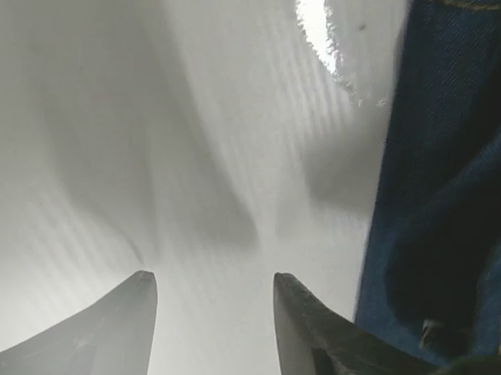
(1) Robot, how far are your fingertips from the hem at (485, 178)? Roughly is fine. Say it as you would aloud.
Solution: Nine centimetres.
